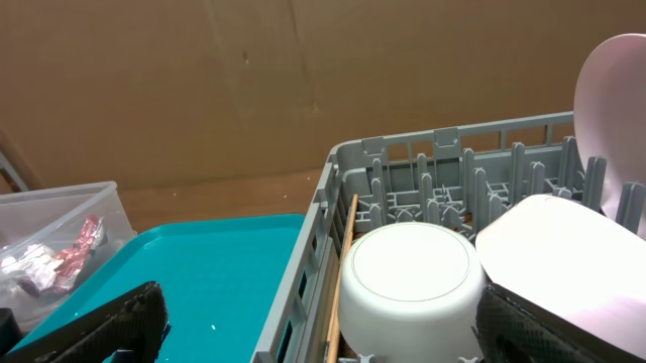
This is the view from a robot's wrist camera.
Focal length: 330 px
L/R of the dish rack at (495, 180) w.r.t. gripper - right
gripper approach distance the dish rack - 12.4 in
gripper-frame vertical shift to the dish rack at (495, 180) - down 4.2 in
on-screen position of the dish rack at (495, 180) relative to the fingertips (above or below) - above
